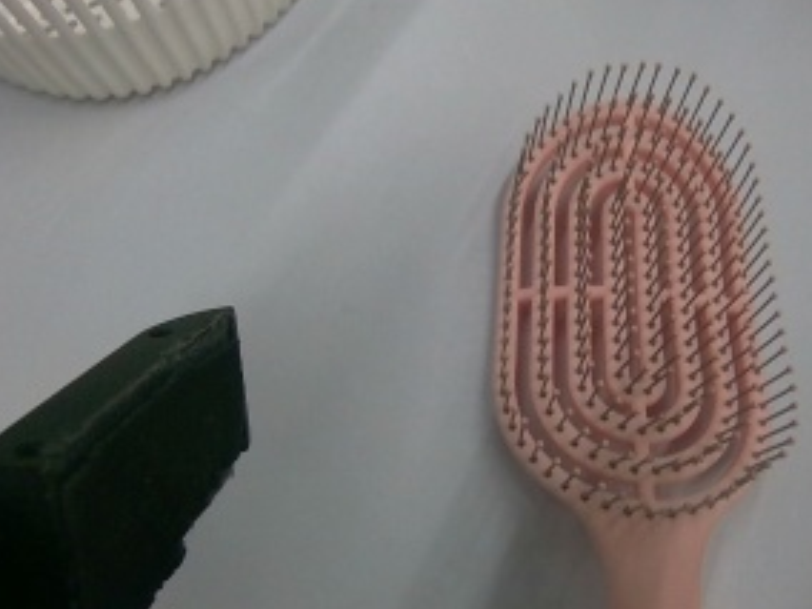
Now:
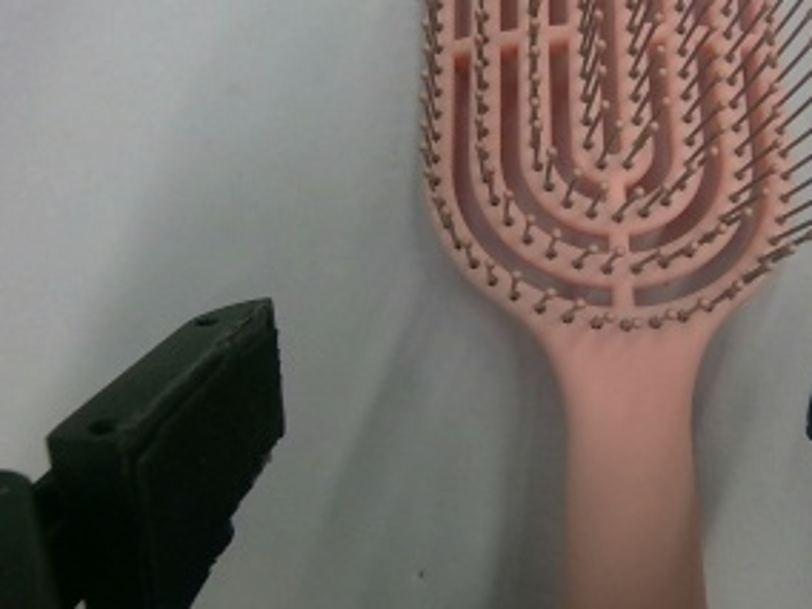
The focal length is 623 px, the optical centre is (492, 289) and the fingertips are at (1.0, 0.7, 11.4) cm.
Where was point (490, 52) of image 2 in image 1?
[546, 301]
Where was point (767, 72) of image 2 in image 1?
[746, 333]
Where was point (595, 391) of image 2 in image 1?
[627, 564]
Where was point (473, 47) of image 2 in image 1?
[533, 295]
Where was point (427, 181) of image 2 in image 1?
[495, 391]
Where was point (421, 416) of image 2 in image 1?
[478, 583]
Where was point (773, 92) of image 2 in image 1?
[751, 347]
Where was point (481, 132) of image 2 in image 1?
[539, 359]
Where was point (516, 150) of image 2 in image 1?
[565, 374]
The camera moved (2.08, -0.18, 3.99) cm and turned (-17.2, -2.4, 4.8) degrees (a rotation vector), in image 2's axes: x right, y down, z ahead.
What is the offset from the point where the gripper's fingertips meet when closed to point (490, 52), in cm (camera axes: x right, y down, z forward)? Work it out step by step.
In image 1: (546, 301)
Lens distortion: small
Corrected for the turn = (546, 301) rotated by (17.2, 2.4, -4.8) degrees = (568, 103)
Shift in x = 568 − 490 = 78 px
Pixels from centre = 568 − 492 = 76 px
Depth = (focal length × move right − pixels from centre × move ahead) / shift = (623 × 2.08 − 76 × 3.99) / 78 = (1295.84 − 303.24) / 78 = 992.6 / 78 = 12.7 cm
Right of the camera = (x − centre x) × depth / focal length = (490 − 492) × 12.7 / 623 = 0.0 cm
Down from the camera = (y − centre y) × depth / focal length = (52 − 289) × 12.7 / 623 = -4.8 cm
Offset = (right, down, depth) − fingertips = (0.0, -4.8, 12.7) − (1.0, 0.7, 11.4) = (-1.0, -5.5, 1.3) cm
Between the fingers? no
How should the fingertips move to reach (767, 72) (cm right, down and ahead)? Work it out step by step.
In image 1: (746, 333)
Lens distortion: small
Corrected for the turn = (746, 333) rotated by (17.2, 2.4, -4.8) degrees = (780, 119)
Shift in y = 119 − 72 = 47 px
Pixels from centre = 119 − 289 = -170 px
Depth = (focal length × move down − pixels from centre × move ahead) / shift = (623 × (-0.18) − (-170) × 3.99) / 47 = (-112.14 − (-678.3)) / 47 = 566.16 / 47 = 12.0 cm
Right of the camera = (x − centre x) × depth / focal length = (767 − 492) × 12.0 / 623 = 5.3 cm
Down from the camera = (y − centre y) × depth / focal length = (72 − 289) × 12.0 / 623 = -4.2 cm
Offset = (right, down, depth) − fingertips = (5.3, -4.2, 12.0) − (1.0, 0.7, 11.4) = (4.3, -4.9, 0.6) cm
Between the fingers? no
